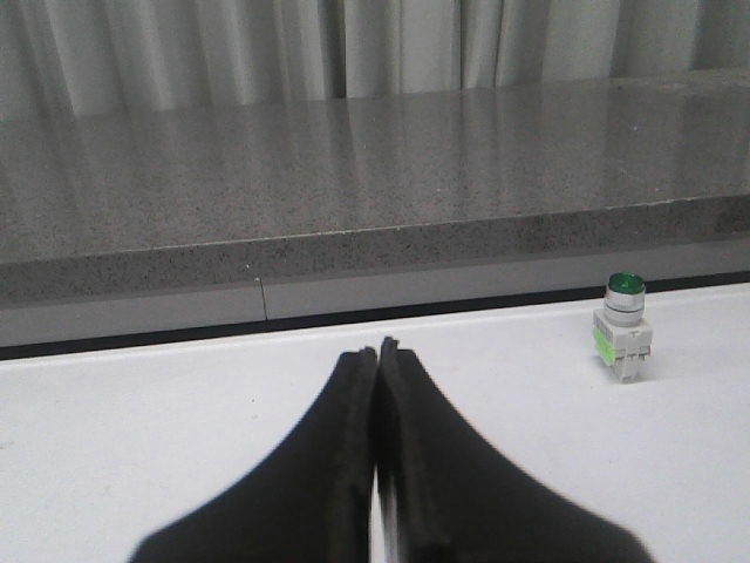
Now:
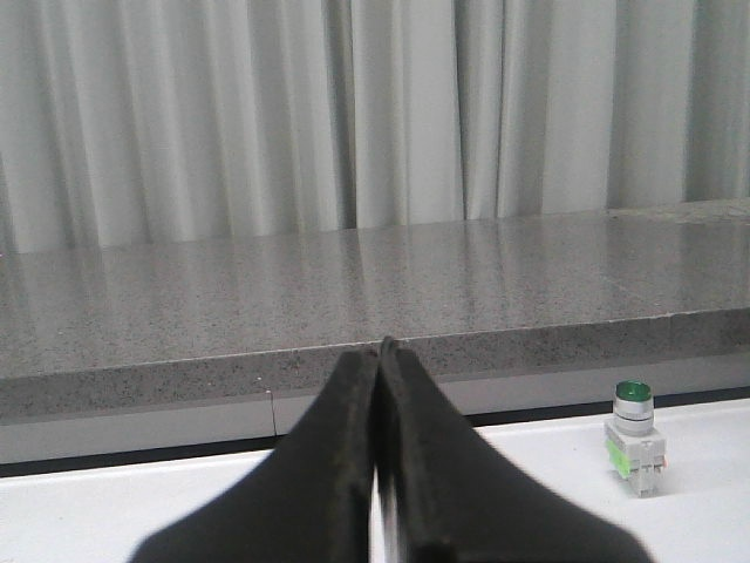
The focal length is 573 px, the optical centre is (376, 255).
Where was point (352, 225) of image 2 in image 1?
[341, 94]
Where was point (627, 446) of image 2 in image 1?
[614, 336]
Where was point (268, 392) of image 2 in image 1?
[258, 279]
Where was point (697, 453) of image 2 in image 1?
[681, 339]
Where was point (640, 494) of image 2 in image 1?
[622, 380]
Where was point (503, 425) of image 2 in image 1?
[490, 310]
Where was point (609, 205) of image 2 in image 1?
[613, 74]
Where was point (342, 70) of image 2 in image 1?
out of view
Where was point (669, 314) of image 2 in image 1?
[669, 201]
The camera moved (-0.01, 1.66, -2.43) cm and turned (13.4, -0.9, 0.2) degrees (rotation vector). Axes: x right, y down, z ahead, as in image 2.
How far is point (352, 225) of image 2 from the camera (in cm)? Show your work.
Same point in image 1: (341, 94)
Lens distortion: small
Corrected for the turn = (341, 94) rotated by (-13.4, 0.9, -0.2) degrees = (351, 232)
Disparity in y = 232 − 225 = 7 px, too small to triangulate
Depth by eye ≈ 116.1 cm
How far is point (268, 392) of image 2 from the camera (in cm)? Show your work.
Same point in image 1: (258, 279)
Lens distortion: small
Corrected for the turn = (258, 279) rotated by (-13.4, 0.9, -0.2) degrees = (263, 417)
Disparity in y = 417 − 392 = 25 px
Pixels from centre = 417 − 255 = 162 px
Depth = (focal length × move down − pixels from centre × move ahead) ÷ disparity = (573 × 1.66 − 162 × (-2.43)) ÷ 25 = (951.18 − (-393.66)) ÷ 25 = 1344.84 ÷ 25 = 53.8 cm
